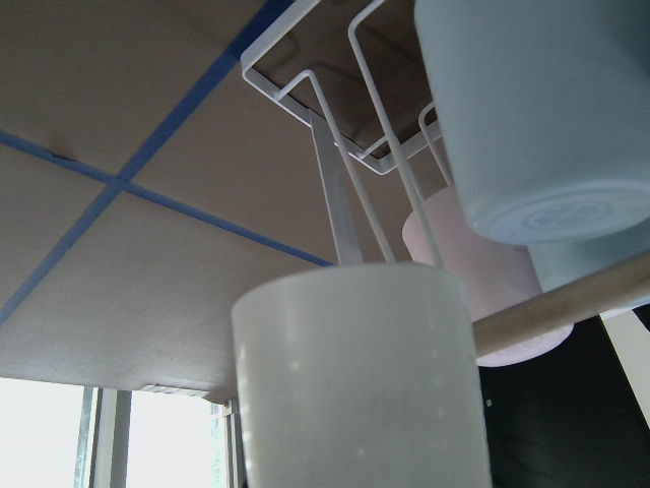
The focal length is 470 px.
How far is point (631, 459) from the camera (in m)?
0.48
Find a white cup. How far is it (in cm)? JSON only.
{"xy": [358, 375], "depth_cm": 9.9}
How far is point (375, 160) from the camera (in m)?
0.33
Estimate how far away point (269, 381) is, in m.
0.11
